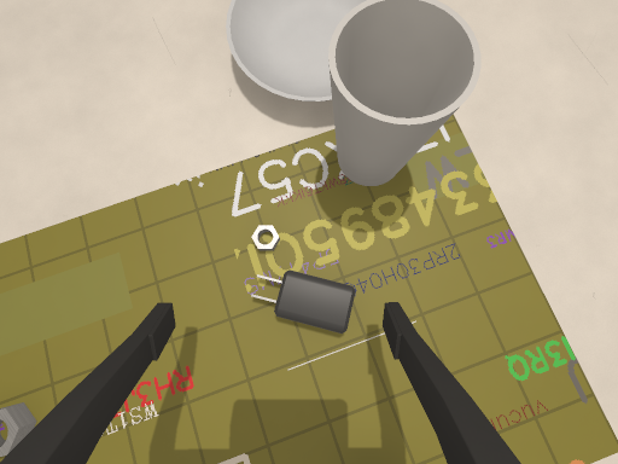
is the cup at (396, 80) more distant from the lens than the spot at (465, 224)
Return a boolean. False
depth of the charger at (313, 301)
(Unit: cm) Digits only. 21.1
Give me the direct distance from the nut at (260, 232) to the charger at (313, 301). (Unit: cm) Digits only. 5.9
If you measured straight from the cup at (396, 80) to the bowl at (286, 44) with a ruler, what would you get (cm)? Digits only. 10.9
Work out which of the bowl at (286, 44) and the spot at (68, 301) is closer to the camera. spot at (68, 301)
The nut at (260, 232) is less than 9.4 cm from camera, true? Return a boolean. False
